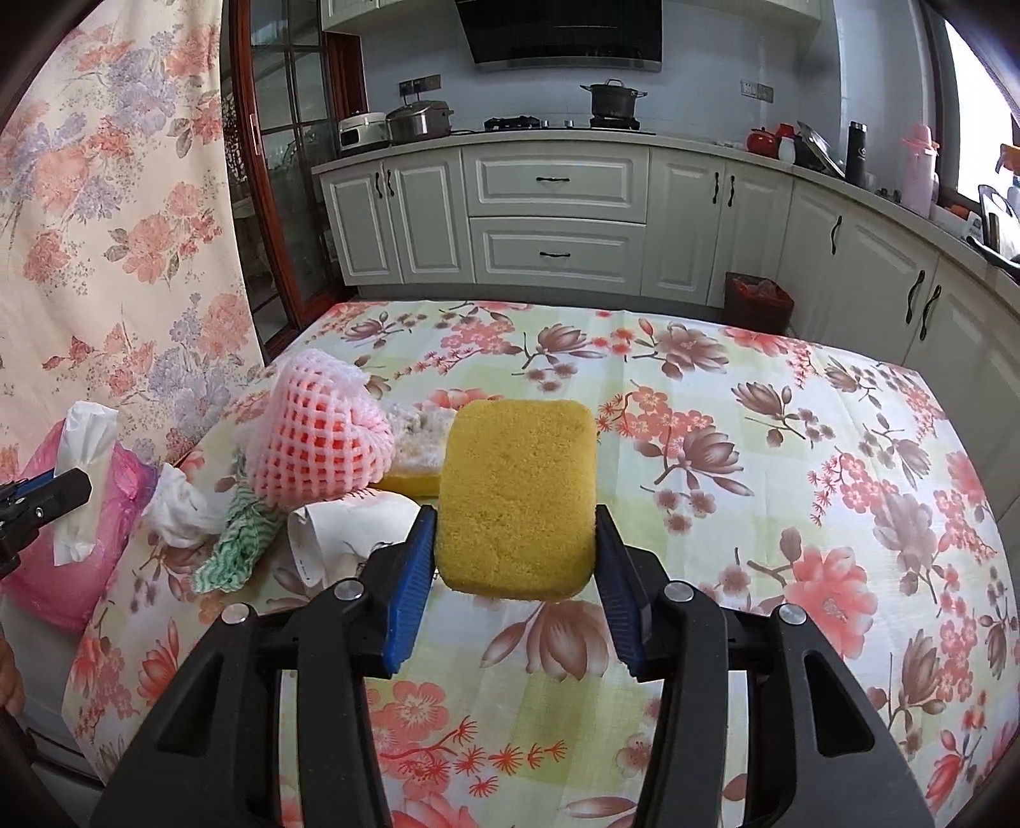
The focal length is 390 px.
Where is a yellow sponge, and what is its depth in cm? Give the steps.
Location: (515, 533)
Edges: (439, 498), (594, 501)
Size in pixels = √((594 − 439)² + (501 − 498)²) = 155 px
True size ≈ 4.6 cm
Depth = focal length × true size / size in pixels = 390 × 4.6 / 155 = 11.6 cm
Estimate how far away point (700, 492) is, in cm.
22.7
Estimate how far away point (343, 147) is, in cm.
151.7
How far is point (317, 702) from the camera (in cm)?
4.4
